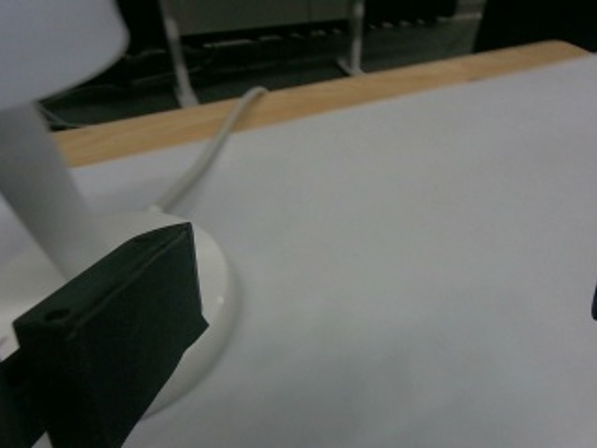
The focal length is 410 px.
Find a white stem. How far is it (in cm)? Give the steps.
Position in the image: (8, 140)
Opposite edges: (10, 205), (65, 166)
Size in the image = sqrt((65 - 10)^2 + (205 - 166)^2) = 67 px
Physical size: about 2.3 cm
Distance = focal length * physical size / size in the image = 410 * 2.3 / 67 = 14.1 cm
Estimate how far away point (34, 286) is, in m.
0.194
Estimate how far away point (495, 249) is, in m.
0.276
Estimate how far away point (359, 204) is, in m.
0.299
